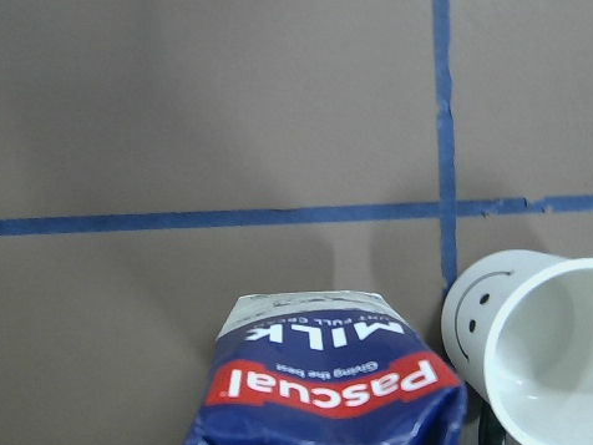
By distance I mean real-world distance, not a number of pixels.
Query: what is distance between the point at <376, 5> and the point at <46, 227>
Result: They're about 23.0 centimeters apart.
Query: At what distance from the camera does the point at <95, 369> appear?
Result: The camera is 34.1 centimeters from the point at <95, 369>.
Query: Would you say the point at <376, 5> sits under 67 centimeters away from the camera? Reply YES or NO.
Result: YES
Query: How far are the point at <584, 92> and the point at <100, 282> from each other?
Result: I'd say 30.7 centimeters.
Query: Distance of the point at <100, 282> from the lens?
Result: Maybe 33.9 centimeters.
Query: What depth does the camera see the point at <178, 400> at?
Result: Its depth is about 34.4 centimeters.
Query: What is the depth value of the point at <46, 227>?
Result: The point at <46, 227> sits about 33.6 centimeters away.
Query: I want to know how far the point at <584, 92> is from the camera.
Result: About 34.5 centimeters.
